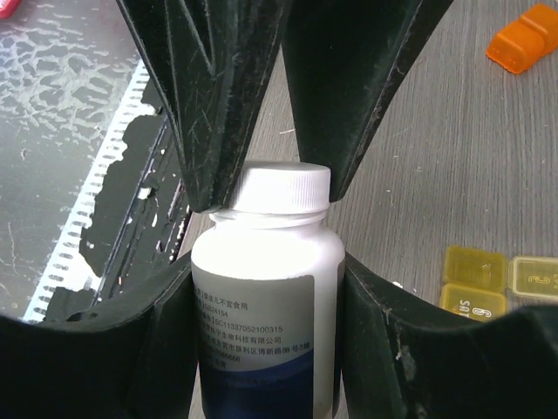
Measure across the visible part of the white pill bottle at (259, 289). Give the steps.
Real span ≈ 4.5 cm
Edges: (194, 289), (341, 289)
Apparent span = 341 - 194 = 147 px
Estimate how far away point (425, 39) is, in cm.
9.7
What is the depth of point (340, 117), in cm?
10.8
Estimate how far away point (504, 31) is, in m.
0.305
